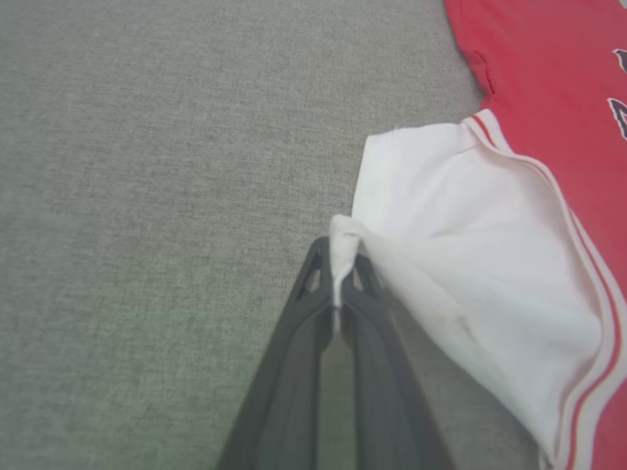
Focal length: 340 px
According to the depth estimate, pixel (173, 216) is 14 centimetres from the camera.
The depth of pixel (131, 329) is 13 centimetres.
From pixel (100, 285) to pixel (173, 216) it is 4 centimetres.
